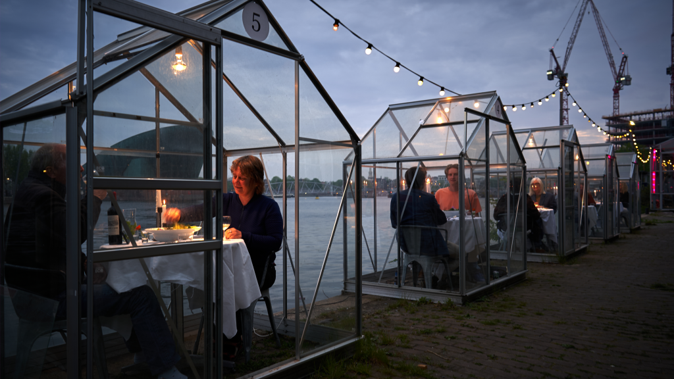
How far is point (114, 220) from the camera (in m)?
2.428
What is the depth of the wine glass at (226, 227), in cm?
366.8
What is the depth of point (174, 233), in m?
2.748
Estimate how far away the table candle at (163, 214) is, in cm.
270.3
